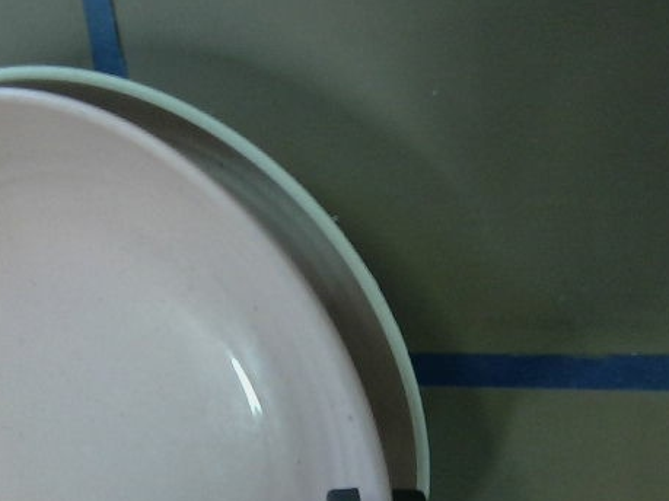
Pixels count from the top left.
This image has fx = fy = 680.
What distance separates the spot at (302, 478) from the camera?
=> about 17.4 cm
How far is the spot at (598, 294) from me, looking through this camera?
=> about 17.1 cm
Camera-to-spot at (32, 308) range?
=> about 19.7 cm
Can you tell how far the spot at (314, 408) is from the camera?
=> about 16.7 cm
